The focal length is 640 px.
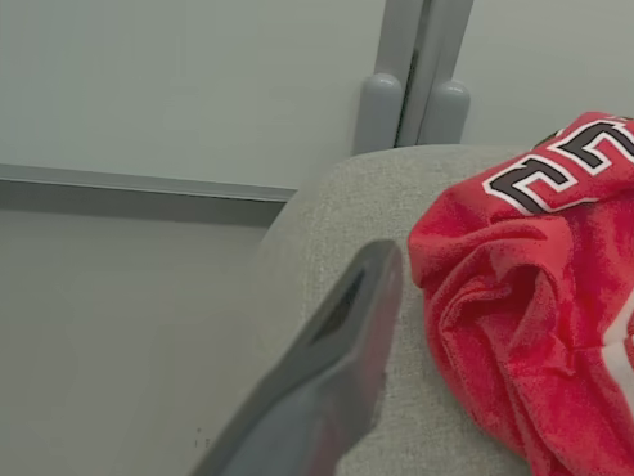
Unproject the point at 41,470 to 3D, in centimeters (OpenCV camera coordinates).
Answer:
(-20.7, 18.1, 57.5)

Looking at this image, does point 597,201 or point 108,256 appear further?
point 108,256

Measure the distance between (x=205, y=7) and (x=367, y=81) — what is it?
15.4 cm

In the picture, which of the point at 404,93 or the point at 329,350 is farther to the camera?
the point at 404,93

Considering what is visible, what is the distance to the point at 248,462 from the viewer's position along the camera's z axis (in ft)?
0.245

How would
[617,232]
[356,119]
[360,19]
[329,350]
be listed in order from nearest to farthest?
[329,350], [617,232], [360,19], [356,119]

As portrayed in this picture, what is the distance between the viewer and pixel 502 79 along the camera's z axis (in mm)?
623

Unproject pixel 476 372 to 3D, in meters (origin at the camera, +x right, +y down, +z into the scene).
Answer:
(0.054, 0.047, 0.217)

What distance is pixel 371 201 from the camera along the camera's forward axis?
346 millimetres

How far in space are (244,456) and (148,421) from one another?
0.563 m

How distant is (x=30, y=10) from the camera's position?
600 mm

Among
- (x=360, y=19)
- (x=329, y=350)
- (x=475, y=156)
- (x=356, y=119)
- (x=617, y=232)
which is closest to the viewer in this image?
(x=329, y=350)

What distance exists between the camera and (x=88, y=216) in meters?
0.764

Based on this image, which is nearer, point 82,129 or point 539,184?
point 539,184

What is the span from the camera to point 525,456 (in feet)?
0.681

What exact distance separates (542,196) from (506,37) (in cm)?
42.9

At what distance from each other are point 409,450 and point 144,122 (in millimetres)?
518

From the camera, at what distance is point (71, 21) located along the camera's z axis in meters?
0.604

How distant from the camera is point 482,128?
2.187 ft

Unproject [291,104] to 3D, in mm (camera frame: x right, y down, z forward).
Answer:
(-23, -132, 654)

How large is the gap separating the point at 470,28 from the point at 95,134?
0.376 meters

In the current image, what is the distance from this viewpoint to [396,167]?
36.5cm

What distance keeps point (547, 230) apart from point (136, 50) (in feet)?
1.673
